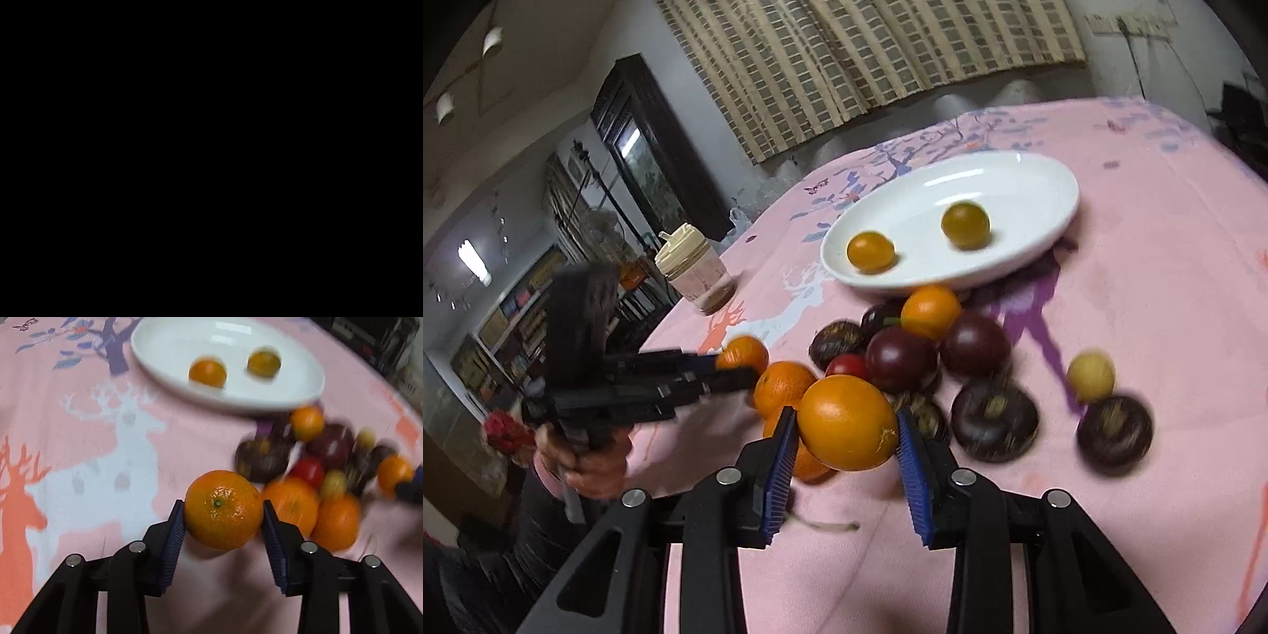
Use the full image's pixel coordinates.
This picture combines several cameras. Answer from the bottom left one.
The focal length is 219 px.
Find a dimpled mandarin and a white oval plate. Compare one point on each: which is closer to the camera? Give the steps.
Dimpled mandarin: pixel (223, 509), depth ≈ 9.9 cm
White oval plate: pixel (168, 339), depth ≈ 27.1 cm
Comparison: 9.9 < 27.1
Answer: dimpled mandarin
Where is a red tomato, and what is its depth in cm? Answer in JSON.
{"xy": [309, 469], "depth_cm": 16.0}
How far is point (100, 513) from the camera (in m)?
0.13
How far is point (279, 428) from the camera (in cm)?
18.7
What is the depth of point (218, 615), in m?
0.11
